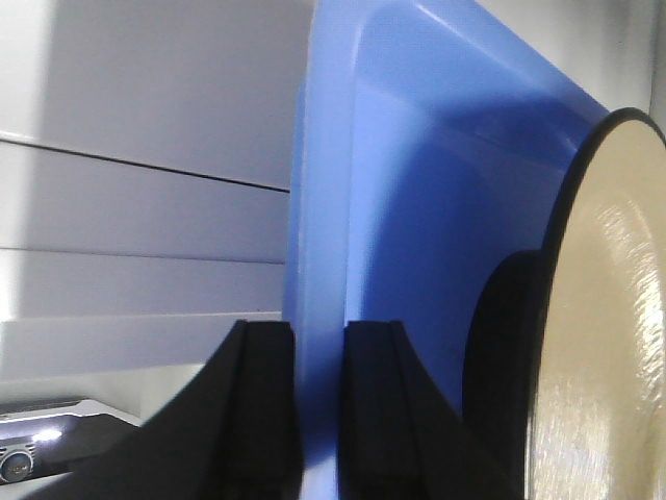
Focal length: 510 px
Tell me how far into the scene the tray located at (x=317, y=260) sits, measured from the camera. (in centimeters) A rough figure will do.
10 centimeters

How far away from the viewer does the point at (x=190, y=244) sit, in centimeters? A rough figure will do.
21 centimeters

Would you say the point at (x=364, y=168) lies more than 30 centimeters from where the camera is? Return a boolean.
false

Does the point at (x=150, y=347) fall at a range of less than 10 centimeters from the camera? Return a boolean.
false

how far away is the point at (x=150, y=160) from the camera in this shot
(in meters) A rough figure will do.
0.20 meters

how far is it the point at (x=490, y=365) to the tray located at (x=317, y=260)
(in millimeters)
117 millimeters

